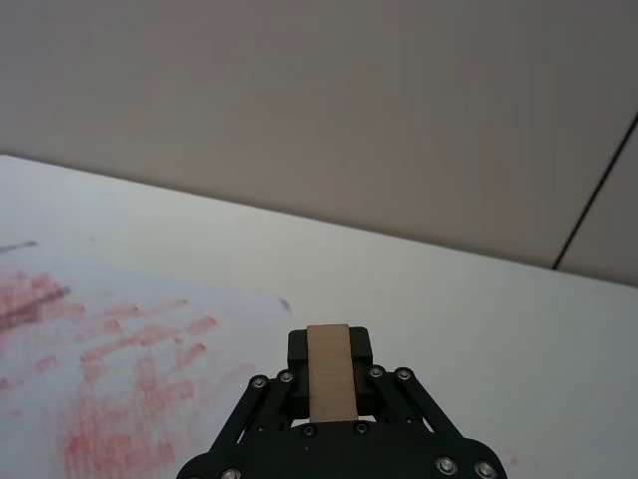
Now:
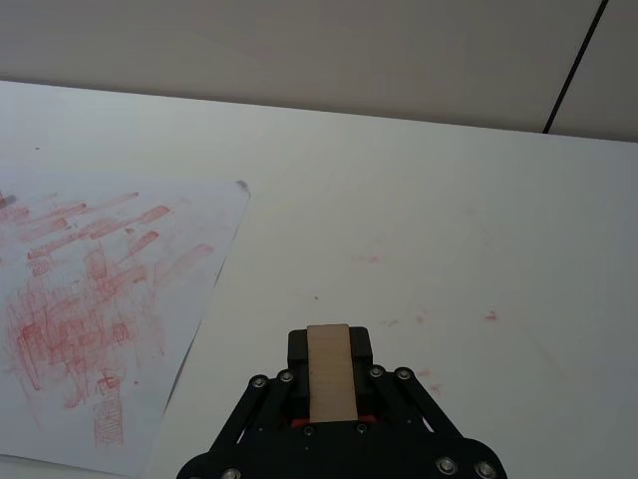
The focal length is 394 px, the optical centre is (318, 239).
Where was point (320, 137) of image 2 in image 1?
[357, 260]
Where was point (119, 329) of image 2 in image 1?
[164, 450]
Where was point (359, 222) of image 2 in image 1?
[393, 354]
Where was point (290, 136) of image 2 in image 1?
[329, 256]
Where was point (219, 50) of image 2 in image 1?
[272, 172]
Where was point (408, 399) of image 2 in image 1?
on the gripper
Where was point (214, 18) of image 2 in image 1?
[274, 148]
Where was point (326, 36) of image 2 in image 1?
[371, 174]
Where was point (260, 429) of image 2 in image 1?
on the gripper
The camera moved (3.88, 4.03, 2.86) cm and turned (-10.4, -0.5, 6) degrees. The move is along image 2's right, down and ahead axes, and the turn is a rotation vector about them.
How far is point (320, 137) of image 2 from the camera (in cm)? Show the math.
Same point in image 1: (357, 260)
Lens distortion: small
Corrected for the turn = (357, 260) rotated by (10.4, 0.5, -6) degrees = (359, 184)
Shift in y = 184 − 137 = 47 px
Pixels from centre = 184 − 239 = -55 px
Depth = (focal length × move down − pixels from centre × move ahead) / shift = (394 × 4.03 − (-55) × 2.86) / 47 = (1587.82 − (-157.3)) / 47 = 1745.12 / 47 = 37.1 cm
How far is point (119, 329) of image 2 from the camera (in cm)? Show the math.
Same point in image 1: (164, 450)
Lens distortion: small
Corrected for the turn = (164, 450) rotated by (10.4, 0.5, -6) degrees = (197, 378)
Shift in x = 197 − 119 = 78 px
Pixels from centre = 197 − 318 = -121 px
Depth = (focal length × move right − pixels from centre × move ahead) / shift = (394 × 3.88 − (-121) × 2.86) / 78 = (1528.72 − (-346.06)) / 78 = 1874.78 / 78 = 24.0 cm
